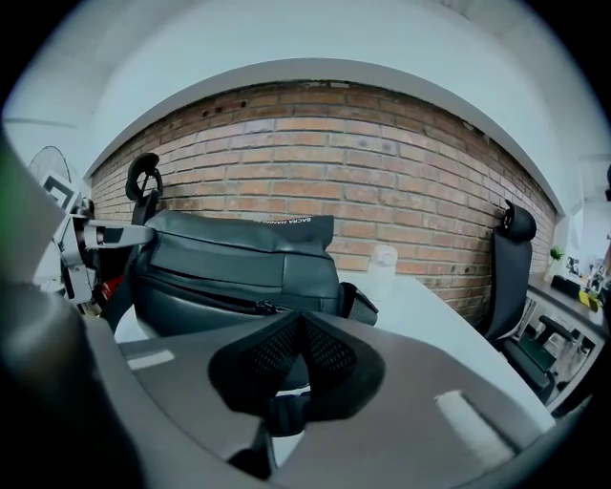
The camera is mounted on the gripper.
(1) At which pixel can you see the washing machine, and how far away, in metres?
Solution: This photo doesn't show any washing machine.
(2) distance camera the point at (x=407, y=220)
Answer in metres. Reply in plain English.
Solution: About 0.428 m.
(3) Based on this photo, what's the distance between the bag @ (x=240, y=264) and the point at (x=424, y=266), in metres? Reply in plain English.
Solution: Estimated: 0.614 m.
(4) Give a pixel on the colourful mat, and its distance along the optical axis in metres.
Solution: The camera can't see the colourful mat from here.
